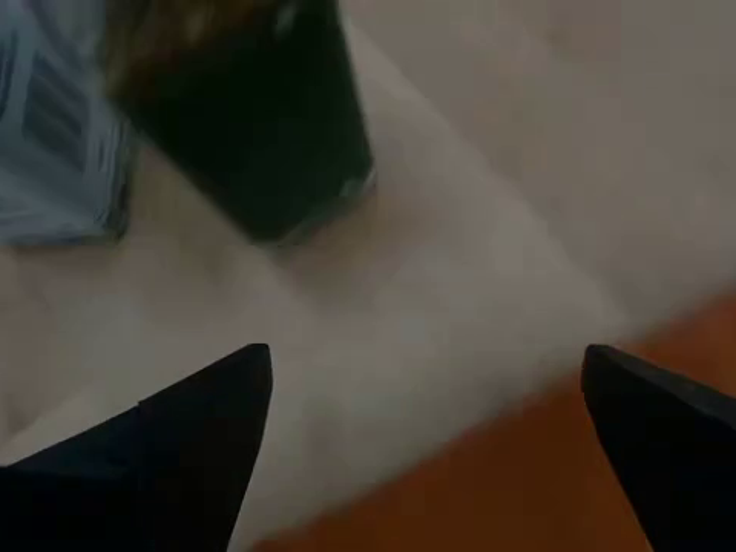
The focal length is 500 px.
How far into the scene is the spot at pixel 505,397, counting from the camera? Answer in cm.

Roughly 12.9 centimetres.

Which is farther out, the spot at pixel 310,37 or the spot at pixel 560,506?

The spot at pixel 560,506.

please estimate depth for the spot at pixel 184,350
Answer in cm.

Roughly 14.3 centimetres.

